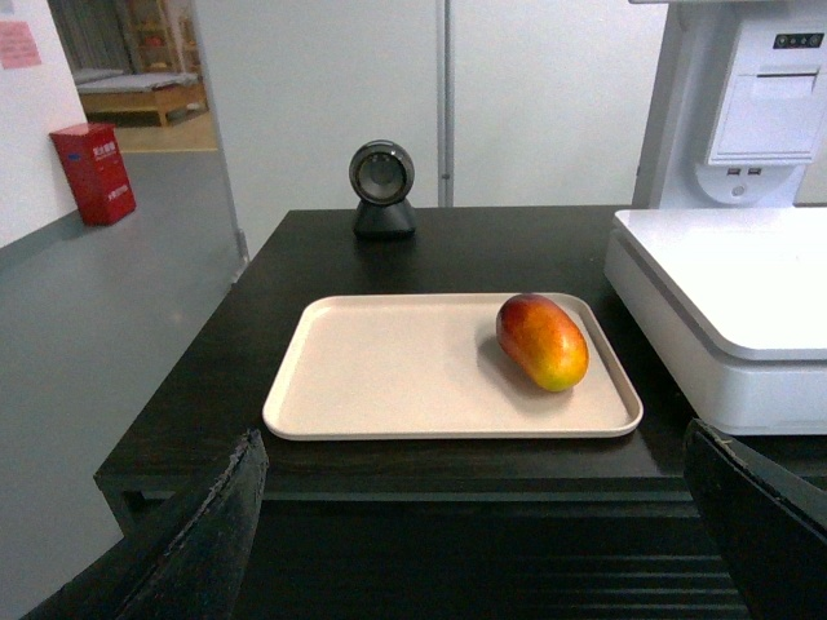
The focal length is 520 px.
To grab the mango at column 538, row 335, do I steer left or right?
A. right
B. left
A
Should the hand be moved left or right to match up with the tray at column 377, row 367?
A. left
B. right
A
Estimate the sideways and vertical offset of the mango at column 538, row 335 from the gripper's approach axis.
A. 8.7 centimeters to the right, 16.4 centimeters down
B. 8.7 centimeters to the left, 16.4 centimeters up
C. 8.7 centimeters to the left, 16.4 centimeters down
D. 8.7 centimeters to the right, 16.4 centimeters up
A
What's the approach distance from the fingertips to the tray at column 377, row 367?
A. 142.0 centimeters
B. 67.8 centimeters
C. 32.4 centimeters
C
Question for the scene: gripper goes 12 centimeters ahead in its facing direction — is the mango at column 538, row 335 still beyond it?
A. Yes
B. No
A
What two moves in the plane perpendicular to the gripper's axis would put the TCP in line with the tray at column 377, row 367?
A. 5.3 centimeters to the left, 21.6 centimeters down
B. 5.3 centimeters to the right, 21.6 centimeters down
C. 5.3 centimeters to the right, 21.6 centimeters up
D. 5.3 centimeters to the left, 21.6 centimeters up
A
